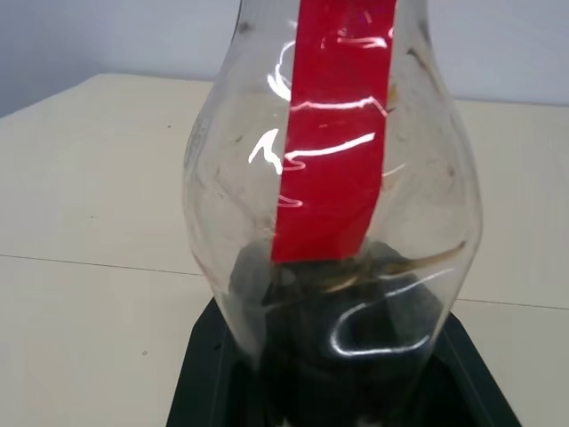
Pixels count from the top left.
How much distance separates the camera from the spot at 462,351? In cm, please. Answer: 6.5 centimeters
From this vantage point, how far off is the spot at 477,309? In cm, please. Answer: 17.1 centimeters
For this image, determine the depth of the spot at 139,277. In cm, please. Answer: 18.6 centimeters
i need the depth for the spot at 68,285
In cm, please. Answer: 18.1 centimeters
